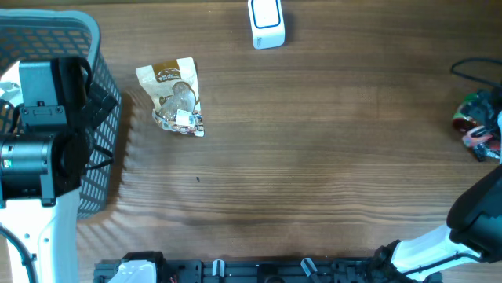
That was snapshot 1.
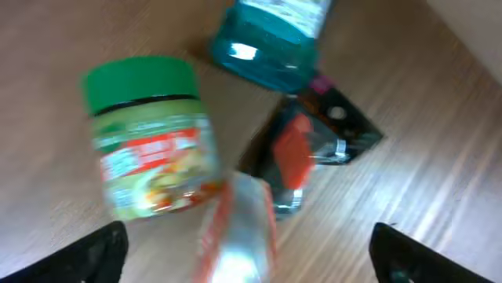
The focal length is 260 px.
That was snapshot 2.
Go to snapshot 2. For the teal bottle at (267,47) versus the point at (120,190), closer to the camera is the point at (120,190).
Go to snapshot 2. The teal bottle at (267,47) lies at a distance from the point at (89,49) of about 5.1 inches.
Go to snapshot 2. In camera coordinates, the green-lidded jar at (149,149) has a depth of 5.0 inches.
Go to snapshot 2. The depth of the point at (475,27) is 9.7 inches.
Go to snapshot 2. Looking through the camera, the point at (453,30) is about 10.0 inches away.
